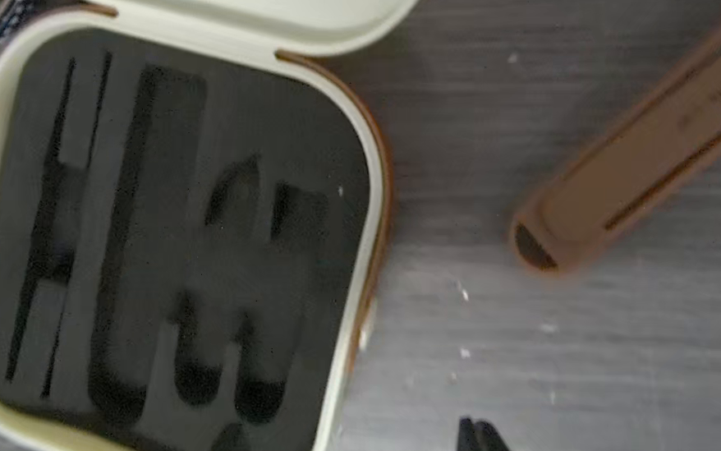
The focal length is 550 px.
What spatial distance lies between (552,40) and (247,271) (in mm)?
96

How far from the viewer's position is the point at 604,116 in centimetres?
13.3

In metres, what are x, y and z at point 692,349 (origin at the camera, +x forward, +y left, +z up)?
(0.139, -0.082, -0.027)

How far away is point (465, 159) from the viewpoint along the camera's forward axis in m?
0.14

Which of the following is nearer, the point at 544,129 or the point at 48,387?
the point at 544,129

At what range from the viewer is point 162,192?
150 millimetres

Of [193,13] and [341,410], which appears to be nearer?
[193,13]

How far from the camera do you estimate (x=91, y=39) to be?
0.453ft

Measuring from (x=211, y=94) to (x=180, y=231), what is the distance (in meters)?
0.04

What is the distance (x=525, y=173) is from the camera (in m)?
0.14

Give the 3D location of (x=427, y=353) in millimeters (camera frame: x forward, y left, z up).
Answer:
(154, -18, -30)

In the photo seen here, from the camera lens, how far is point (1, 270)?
0.15m

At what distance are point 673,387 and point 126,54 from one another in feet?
0.52

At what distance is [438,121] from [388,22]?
0.03 metres

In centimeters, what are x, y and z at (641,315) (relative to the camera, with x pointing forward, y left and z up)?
(14.0, -7.0, -2.0)

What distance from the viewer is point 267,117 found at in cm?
13.6

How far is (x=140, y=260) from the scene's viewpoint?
15.6cm

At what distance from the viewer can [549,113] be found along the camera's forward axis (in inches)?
5.34

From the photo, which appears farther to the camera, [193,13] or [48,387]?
[48,387]

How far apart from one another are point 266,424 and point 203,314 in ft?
0.10

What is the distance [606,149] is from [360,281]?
2.55 inches
